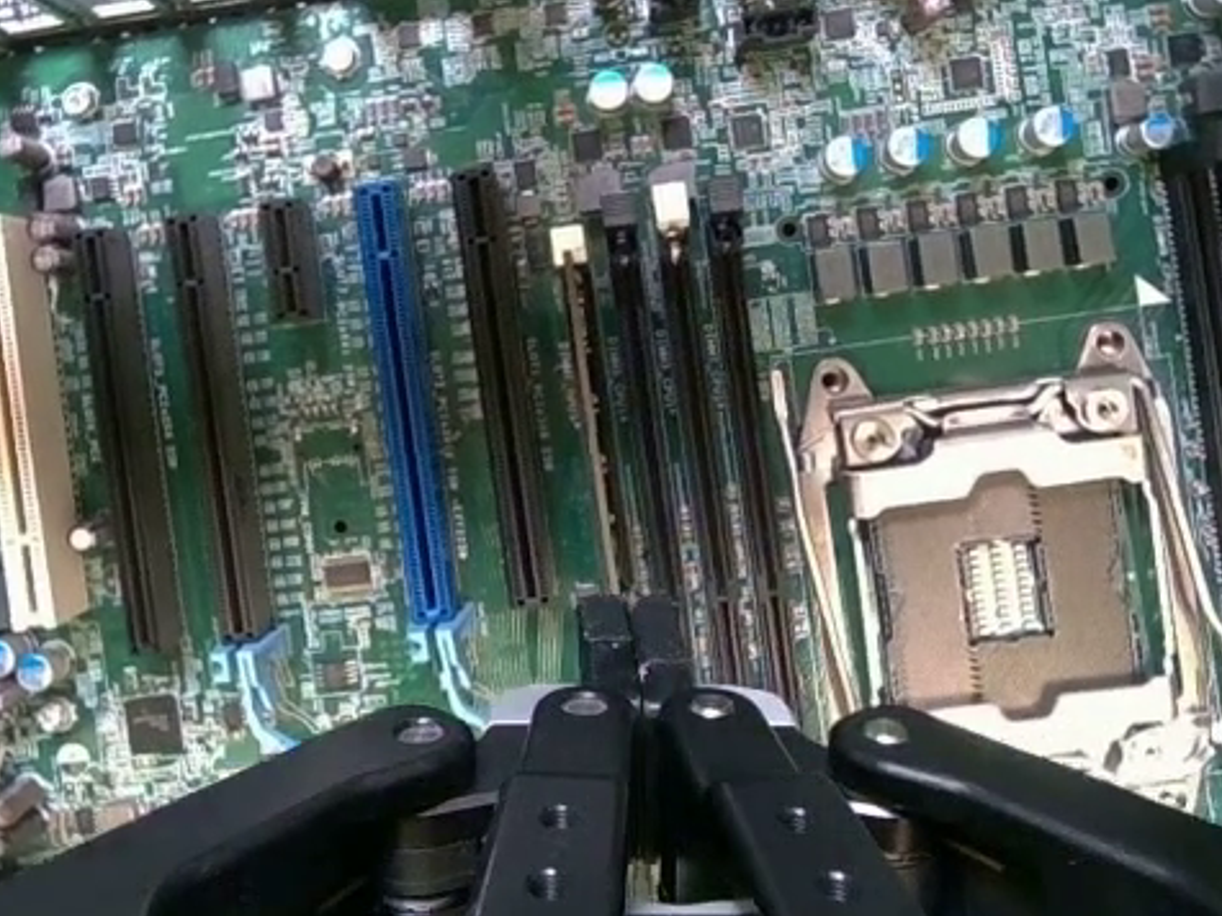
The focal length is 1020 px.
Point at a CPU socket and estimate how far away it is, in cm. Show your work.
Location: (996, 572)
Edge pixels: (821, 605), (1199, 557)
Size in pixels = √((1199 - 821)² + (605 - 557)²) = 381 px
Actual size ≈ 7.4 cm
Distance = focal length × actual size / size in pixels = 1020 × 7.4 / 381 = 19.8 cm
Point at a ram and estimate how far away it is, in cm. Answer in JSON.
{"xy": [585, 420], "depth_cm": 20.8}
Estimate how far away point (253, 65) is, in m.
0.217
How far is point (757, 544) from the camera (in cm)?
20.5
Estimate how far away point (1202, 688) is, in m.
0.201
